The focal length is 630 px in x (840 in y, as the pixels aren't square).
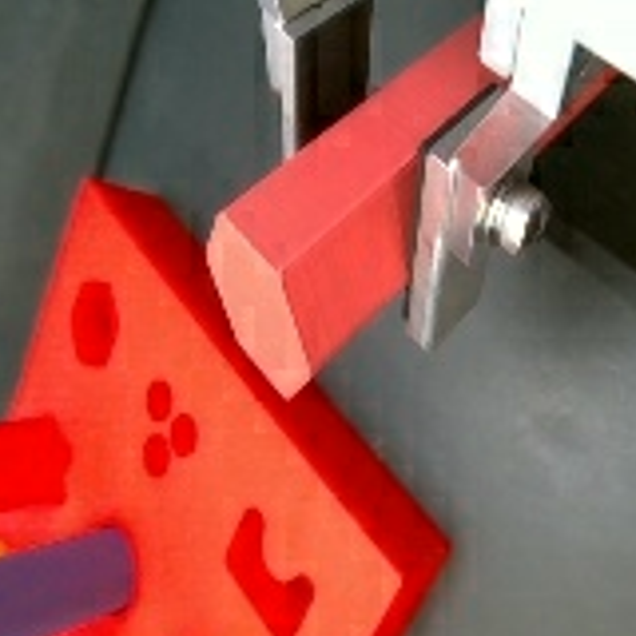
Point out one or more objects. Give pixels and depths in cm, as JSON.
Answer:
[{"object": "long red hexagonal rod", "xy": [351, 212], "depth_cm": 12.5}]

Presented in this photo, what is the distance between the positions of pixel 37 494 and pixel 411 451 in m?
0.199

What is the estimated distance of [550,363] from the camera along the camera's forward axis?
247 millimetres

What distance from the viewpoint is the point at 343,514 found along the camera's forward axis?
24.0cm

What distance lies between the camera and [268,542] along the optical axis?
26.1cm

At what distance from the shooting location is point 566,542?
241 millimetres

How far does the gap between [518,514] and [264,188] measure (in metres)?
0.174

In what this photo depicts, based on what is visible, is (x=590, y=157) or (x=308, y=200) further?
(x=590, y=157)

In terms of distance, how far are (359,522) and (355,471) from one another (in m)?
0.031

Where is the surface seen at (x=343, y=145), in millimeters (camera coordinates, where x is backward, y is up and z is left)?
(-135, 28, -6)

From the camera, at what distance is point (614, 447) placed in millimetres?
233

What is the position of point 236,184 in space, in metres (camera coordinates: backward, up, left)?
(-0.343, 0.054, 0.044)

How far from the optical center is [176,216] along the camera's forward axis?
367 millimetres

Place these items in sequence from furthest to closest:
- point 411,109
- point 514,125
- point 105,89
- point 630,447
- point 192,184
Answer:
1. point 105,89
2. point 192,184
3. point 630,447
4. point 411,109
5. point 514,125

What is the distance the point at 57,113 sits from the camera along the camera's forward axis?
384mm

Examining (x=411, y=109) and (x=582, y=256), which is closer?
(x=411, y=109)

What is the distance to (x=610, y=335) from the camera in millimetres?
235

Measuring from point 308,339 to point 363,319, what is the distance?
1.6 cm
